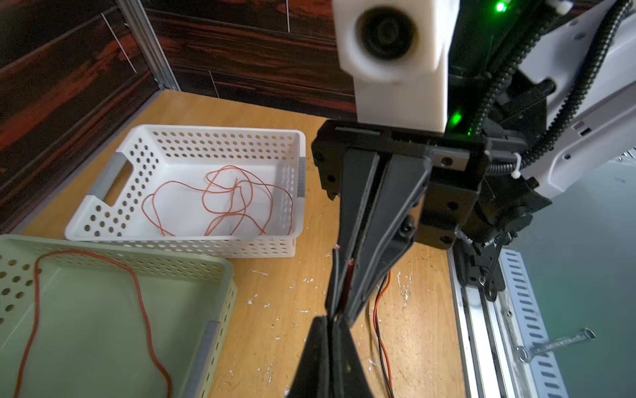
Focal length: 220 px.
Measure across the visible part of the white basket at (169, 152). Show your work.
True size ≈ 29.7 cm
Edges: (92, 186), (304, 196)
Size in pixels = sqrt((304 - 92)^2 + (196 - 186)^2) = 212 px
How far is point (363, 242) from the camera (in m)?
0.10
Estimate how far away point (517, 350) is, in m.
0.31
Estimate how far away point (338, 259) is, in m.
0.10
